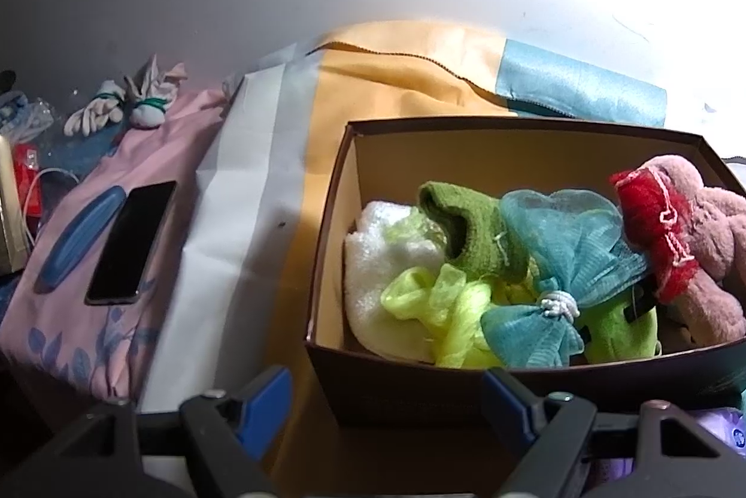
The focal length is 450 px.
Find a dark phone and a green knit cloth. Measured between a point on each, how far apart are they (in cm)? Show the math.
Dark phone: pixel (115, 282), depth ~ 40.3 cm
Green knit cloth: pixel (481, 247), depth ~ 26.6 cm
Offset across the image ~ 34.6 cm
Depth offset = 40.3 - 26.6 = 13.7 cm
Distance = sqrt(offset across the image**2 + depth offset**2) = sqrt(34.6**2 + 13.7**2) = 37.2 cm
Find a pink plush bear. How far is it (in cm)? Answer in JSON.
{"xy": [724, 237], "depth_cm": 24.3}
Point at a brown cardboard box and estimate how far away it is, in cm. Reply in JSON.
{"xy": [494, 155], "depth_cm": 35.7}
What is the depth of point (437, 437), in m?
0.28
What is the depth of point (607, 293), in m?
0.25
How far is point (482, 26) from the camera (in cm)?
50.8
